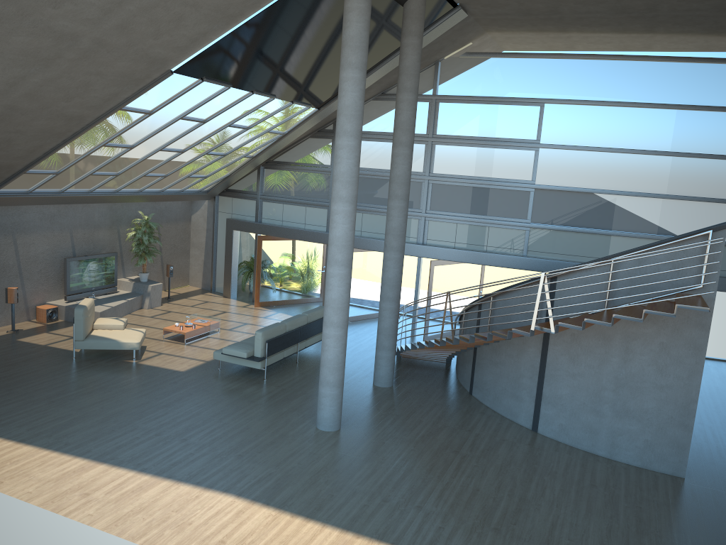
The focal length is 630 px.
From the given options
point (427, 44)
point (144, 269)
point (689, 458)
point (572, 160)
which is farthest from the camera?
point (144, 269)

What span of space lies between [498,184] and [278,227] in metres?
5.94

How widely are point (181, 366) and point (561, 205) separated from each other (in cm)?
879

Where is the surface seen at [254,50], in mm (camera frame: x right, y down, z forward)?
(-1767, -3598, 10210)

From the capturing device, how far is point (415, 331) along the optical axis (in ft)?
51.3

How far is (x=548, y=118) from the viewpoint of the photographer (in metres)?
13.9

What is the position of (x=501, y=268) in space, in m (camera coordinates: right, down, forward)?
(6.22, -0.18, 28.23)

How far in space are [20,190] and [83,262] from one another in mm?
3079

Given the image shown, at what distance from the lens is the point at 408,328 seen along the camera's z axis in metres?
16.2

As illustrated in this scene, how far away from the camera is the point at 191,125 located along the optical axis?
40.4 feet

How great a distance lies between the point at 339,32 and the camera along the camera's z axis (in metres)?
10.8

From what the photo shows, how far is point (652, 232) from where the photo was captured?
44.7 ft

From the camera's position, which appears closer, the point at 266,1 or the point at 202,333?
the point at 266,1

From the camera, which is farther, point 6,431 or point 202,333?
point 202,333

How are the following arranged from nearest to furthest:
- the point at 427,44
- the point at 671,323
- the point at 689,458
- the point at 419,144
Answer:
1. the point at 671,323
2. the point at 689,458
3. the point at 427,44
4. the point at 419,144

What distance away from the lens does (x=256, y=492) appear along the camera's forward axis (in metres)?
7.64

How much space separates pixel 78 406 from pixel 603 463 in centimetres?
799

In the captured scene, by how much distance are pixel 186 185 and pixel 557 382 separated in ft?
35.4

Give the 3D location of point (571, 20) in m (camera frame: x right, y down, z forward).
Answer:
(4.09, -4.94, 12.36)

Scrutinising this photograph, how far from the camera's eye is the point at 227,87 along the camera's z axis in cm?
1119

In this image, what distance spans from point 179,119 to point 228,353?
4.44 metres

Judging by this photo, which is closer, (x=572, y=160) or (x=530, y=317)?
(x=530, y=317)

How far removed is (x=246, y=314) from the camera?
16.4 m
